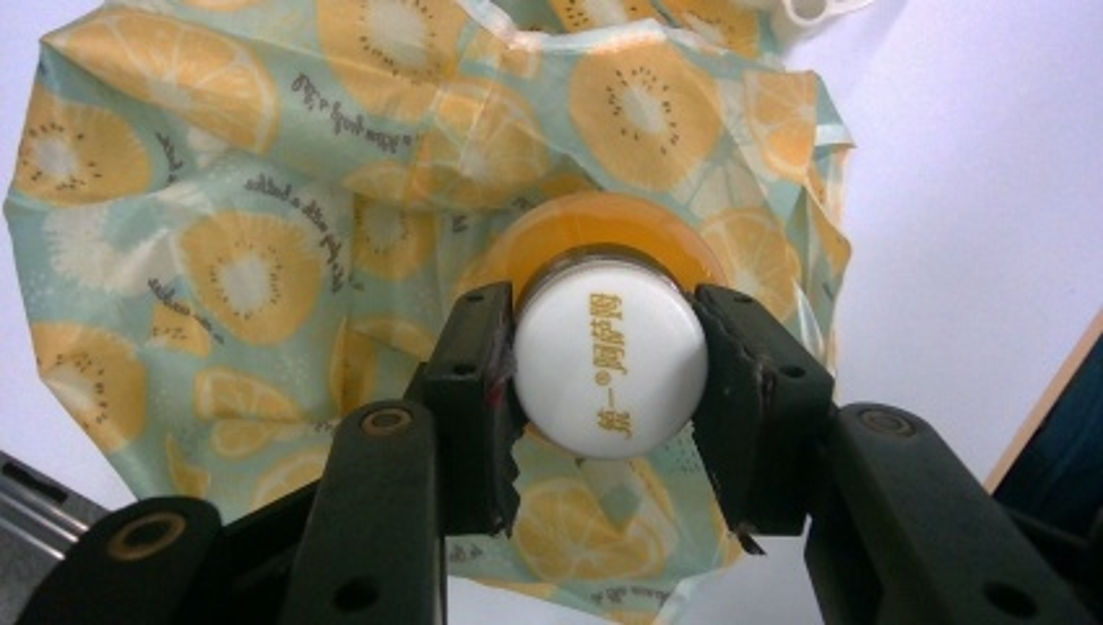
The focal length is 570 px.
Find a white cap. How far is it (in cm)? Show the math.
Pixel: (612, 378)
Opposite edges: (611, 259), (611, 457)
Apparent size = 457 - 259 = 198 px
Physical size: about 3.3 cm
Depth = focal length * physical size / apparent size = 570 * 3.3 / 198 = 9.5 cm
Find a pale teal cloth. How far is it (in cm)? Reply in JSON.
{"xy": [245, 248], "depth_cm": 18.1}
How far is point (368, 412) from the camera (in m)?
0.07
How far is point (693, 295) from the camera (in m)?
0.11
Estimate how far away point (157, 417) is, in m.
0.20
